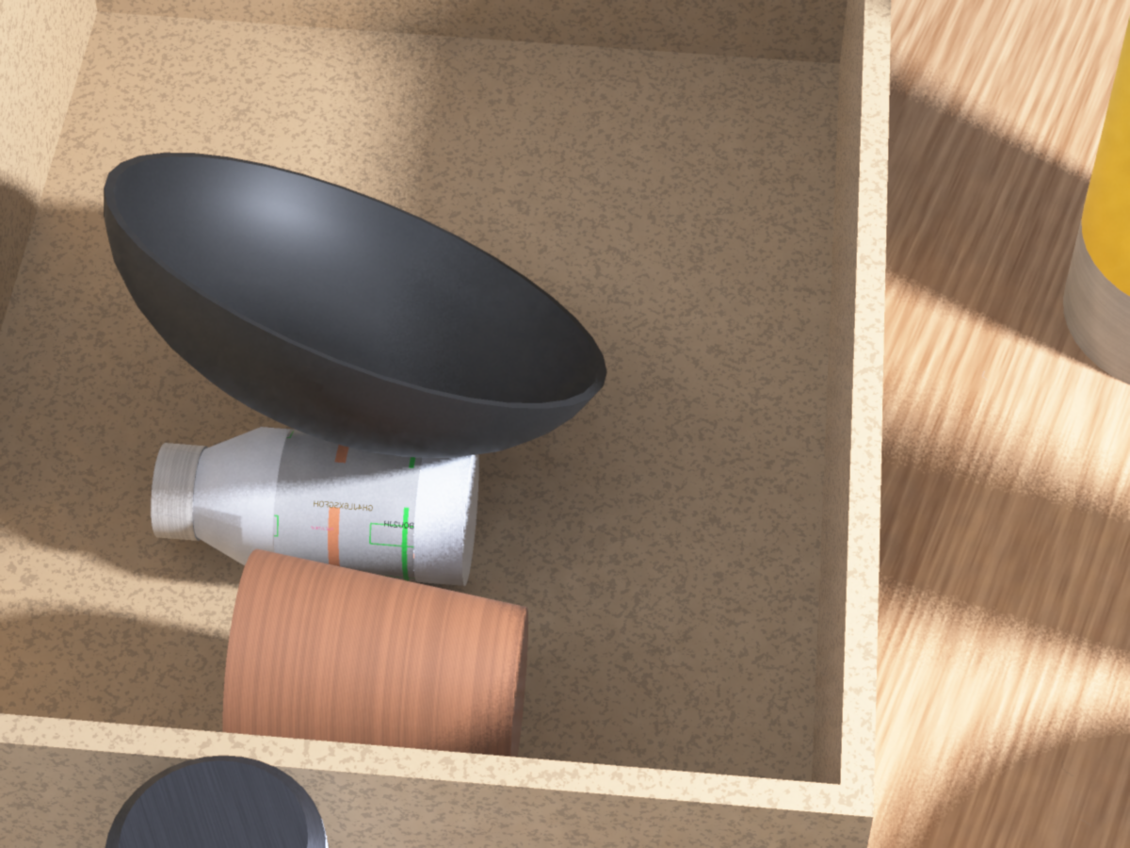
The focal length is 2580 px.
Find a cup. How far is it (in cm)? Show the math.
Location: (372, 660)
Edges: (229, 639), (525, 666)
Apparent span = sqrt((525 - 229)^2 + (666 - 639)^2) = 297 px
Real span ≈ 8.5 cm
Depth = focal length * real span / apparent span = 2580 * 8.5 / 297 = 73.8 cm
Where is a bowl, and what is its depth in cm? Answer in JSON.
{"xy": [344, 308], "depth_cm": 85.9}
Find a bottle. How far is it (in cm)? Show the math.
Location: (321, 504)
Edges: (153, 485), (476, 518)
Apparent span = sqrt((476 - 153)^2 + (518 - 485)^2) = 325 px
Real span ≈ 10.1 cm
Depth = focal length * real span / apparent span = 2580 * 10.1 / 325 = 80.2 cm
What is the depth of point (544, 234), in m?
0.916
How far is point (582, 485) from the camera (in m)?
0.847
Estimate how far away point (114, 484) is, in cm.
84.5
